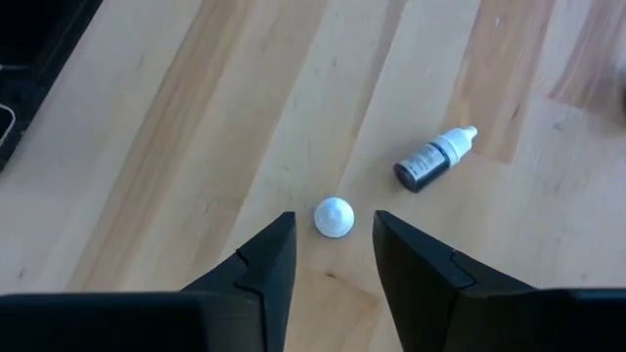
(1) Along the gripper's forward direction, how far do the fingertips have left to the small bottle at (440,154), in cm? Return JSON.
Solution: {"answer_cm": 6}
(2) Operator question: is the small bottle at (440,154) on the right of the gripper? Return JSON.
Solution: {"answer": true}
